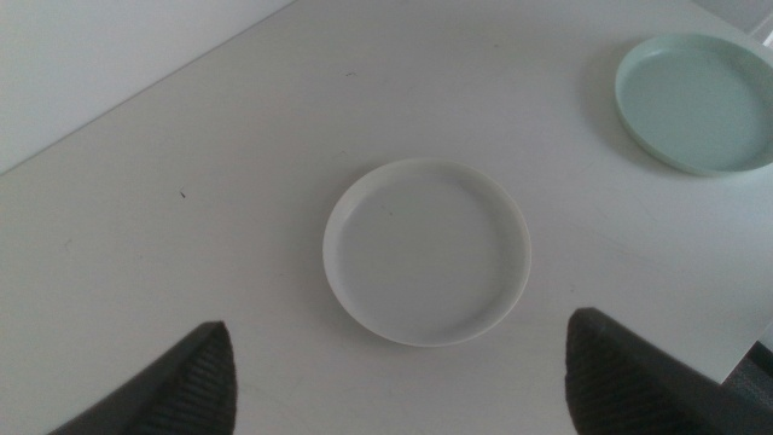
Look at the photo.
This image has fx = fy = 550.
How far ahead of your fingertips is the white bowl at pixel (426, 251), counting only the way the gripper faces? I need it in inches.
14.6 in
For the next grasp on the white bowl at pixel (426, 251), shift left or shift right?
right
